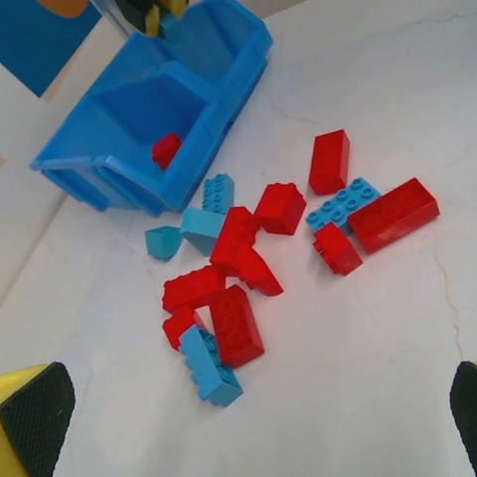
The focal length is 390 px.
### Moving the red lego located at [408, 206] horizontally to reach the small teal brick located at [215, 378]: right or left?
left

### If you start at the small teal brick located at [215, 378] and move toward the red lego located at [408, 206] in the picture, do you go down or up?
up

